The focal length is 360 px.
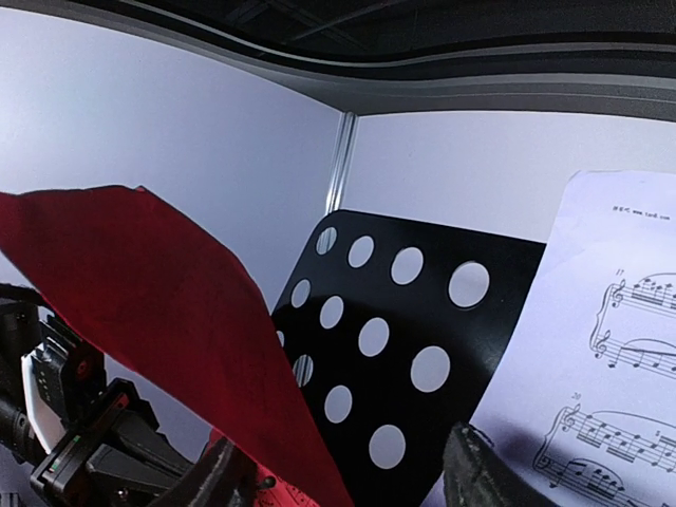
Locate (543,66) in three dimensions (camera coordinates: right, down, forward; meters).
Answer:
(1.331, -1.232, 1.908)

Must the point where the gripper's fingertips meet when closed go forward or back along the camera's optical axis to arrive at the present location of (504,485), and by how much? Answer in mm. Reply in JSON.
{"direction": "back", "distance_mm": 33}

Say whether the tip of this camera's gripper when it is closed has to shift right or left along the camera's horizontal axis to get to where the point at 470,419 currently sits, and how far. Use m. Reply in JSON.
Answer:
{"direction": "right", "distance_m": 0.049}

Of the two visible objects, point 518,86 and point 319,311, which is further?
point 518,86

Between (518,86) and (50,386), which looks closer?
(50,386)

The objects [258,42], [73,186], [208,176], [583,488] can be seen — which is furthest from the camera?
[258,42]

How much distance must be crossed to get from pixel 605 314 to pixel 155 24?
3.226m

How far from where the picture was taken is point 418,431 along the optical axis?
5.72 inches

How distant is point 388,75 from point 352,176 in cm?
230.3

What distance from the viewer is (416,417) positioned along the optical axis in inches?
5.91

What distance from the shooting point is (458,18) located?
2.097 meters

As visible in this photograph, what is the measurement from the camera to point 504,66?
6.859 ft

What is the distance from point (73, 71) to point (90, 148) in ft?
0.463

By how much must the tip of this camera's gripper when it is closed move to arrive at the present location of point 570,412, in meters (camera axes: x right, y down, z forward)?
(0.076, 0.001, 0.005)

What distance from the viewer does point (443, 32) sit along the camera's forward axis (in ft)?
7.188

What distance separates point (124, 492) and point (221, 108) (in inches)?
25.13

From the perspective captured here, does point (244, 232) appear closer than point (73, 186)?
No

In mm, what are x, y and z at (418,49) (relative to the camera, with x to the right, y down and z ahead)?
(561, -1504, 2340)

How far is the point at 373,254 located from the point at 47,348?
18.9 centimetres

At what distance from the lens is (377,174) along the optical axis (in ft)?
2.432

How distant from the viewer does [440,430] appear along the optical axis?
5.38 inches

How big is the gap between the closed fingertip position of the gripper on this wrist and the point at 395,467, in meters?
0.072

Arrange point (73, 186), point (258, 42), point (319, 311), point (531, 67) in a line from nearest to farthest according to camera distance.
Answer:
point (319, 311) < point (73, 186) < point (531, 67) < point (258, 42)

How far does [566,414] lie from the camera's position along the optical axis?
0.097 meters

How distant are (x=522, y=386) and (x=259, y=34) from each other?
333.7 centimetres

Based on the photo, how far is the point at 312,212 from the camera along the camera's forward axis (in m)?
0.820

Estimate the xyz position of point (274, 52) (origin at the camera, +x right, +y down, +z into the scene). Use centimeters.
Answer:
(-59.9, -171.7, 273.3)
